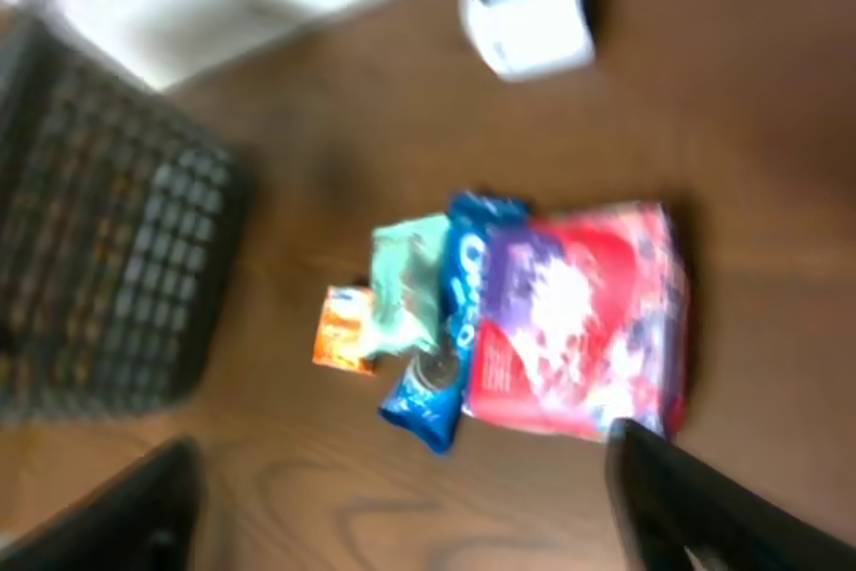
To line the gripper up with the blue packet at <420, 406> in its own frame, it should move 1.9 centimetres to the right and 16.8 centimetres down.
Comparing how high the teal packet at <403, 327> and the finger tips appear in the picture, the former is higher.
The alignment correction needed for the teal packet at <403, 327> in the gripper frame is 0.6 centimetres to the right and 12.1 centimetres down.
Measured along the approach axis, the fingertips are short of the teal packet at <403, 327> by 27.0 centimetres.
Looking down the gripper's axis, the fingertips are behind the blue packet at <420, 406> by 23.5 centimetres.
